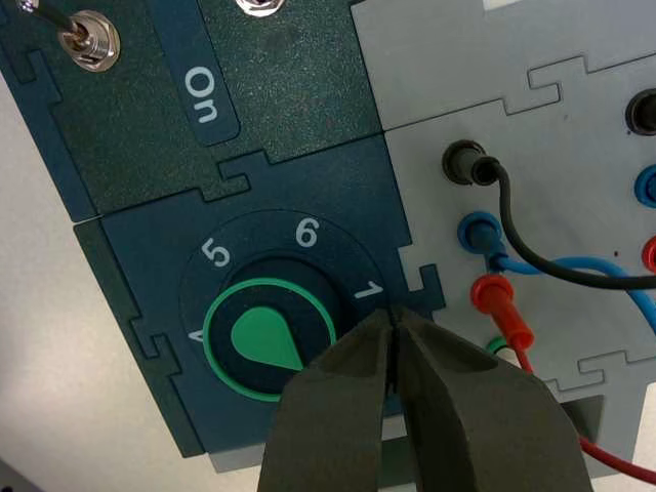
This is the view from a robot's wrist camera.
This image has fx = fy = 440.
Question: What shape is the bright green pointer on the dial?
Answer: It is shaped like a teardrop.

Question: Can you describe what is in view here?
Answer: A robot gripper is held over a panel made of interlocking dark blue, dark green and grey pieces. The panel has a numbered dial, a metal toggle switch and several colored plugs with cables. A pale surface shows at the left.

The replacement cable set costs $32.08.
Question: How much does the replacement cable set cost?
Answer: It costs $32.08.

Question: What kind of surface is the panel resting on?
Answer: It is on a plain, pale, off-white surface.

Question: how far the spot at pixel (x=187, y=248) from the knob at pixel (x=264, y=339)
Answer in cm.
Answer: 4.3 centimeters

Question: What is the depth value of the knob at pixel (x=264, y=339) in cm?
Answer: 13.4 centimeters

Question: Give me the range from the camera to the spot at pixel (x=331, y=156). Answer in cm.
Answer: 13.7 centimeters

